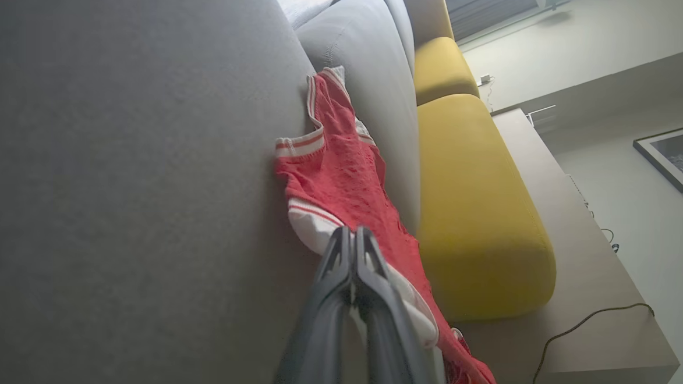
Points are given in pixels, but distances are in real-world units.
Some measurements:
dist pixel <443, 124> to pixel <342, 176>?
About 120.4 centimetres

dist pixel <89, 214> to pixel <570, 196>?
About 139.8 centimetres

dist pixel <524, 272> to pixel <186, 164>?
About 84.0 centimetres

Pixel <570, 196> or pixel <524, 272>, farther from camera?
Pixel <570, 196>

